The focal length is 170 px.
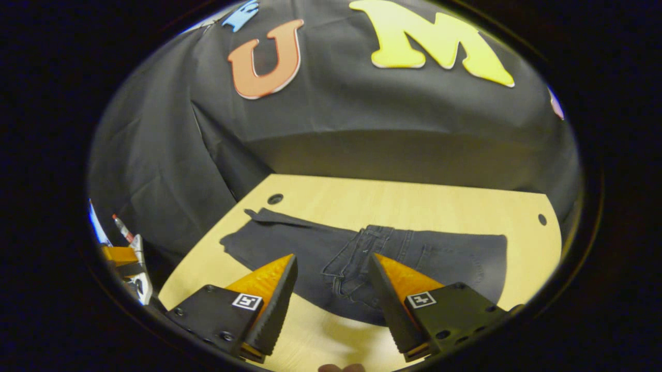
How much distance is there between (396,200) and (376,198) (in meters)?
0.055

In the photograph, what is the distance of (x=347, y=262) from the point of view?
246 millimetres

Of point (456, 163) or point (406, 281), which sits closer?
point (406, 281)

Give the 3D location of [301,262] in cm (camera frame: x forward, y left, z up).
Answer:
(27.2, 5.6, -14.9)

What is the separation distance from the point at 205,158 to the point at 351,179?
629mm

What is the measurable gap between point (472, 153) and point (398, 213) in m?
0.257

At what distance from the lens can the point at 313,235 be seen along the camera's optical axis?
0.329 metres

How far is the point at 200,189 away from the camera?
0.588 m

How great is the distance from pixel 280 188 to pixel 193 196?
1.572 ft

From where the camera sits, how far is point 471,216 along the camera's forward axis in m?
0.289

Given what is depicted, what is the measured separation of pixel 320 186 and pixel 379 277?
1.377 feet

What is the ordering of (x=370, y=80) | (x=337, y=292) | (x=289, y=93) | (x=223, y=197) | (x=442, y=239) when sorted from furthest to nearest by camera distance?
(x=223, y=197), (x=289, y=93), (x=370, y=80), (x=442, y=239), (x=337, y=292)

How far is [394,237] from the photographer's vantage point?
0.265 m

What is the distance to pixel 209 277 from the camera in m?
0.252

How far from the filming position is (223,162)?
0.606 metres

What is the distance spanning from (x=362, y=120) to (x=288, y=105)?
8.11 inches

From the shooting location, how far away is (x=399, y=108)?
0.297 meters

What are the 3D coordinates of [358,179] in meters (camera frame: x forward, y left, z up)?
(0.500, -0.080, 0.040)

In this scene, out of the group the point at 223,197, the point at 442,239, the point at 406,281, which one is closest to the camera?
the point at 406,281

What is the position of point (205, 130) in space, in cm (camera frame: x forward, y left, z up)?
(50.6, 53.5, 28.8)

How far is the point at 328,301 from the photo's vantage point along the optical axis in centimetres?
20.0

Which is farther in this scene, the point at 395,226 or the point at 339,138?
the point at 339,138

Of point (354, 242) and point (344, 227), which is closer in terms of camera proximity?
point (354, 242)
